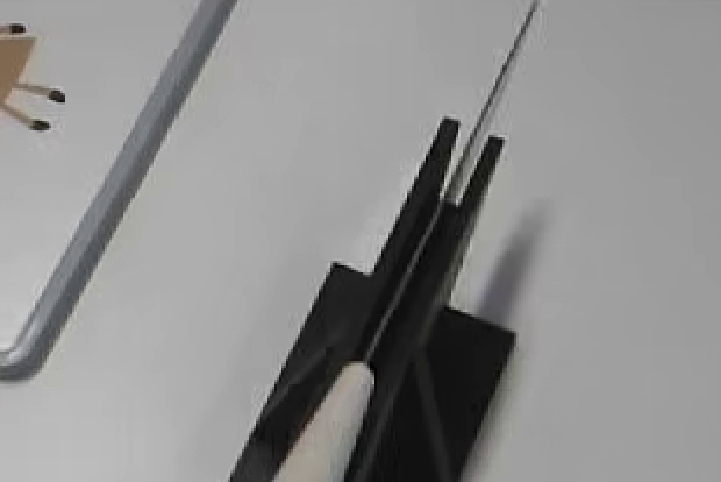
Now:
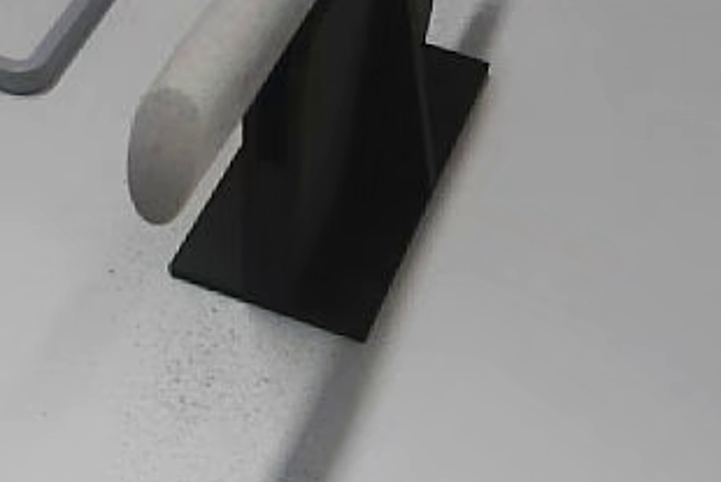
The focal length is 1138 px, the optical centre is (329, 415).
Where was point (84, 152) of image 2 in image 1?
[74, 456]
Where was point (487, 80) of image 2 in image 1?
[513, 353]
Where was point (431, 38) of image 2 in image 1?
[454, 301]
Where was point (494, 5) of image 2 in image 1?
[522, 246]
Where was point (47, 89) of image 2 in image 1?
[33, 372]
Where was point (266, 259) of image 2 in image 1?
out of view
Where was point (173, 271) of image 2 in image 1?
out of view
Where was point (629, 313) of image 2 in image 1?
out of view
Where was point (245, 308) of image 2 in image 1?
out of view
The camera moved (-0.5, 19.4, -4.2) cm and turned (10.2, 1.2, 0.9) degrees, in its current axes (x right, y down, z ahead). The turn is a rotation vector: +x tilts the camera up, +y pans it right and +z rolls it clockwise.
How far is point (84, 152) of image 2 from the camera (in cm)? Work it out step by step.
In image 1: (74, 456)
Lens distortion: small
Without the rotation = (74, 456) rotated by (-10.2, -1.2, -0.9) degrees = (45, 667)
Disparity in y = 667 - 152 = 515 px
Pixels from centre = 667 - 415 = 252 px
Depth = (focal length · move down - pixels from centre · move ahead) / disparity = (1138 · 19.4 - 252 · (-4.2)) / 515 = (22077.2 - (-1058.4)) / 515 = 23135.6 / 515 = 44.9 cm
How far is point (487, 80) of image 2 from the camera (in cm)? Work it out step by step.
In image 1: (513, 353)
Lens distortion: small
Without the rotation = (513, 353) rotated by (-10.2, -1.2, -0.9) degrees = (490, 554)
Disparity in y = 554 - 80 = 474 px
Pixels from centre = 554 - 415 = 139 px
Depth = (focal length · move down - pixels from centre · move ahead) / disparity = (1138 · 19.4 - 139 · (-4.2)) / 474 = (22077.2 - (-583.8)) / 474 = 22661 / 474 = 47.8 cm
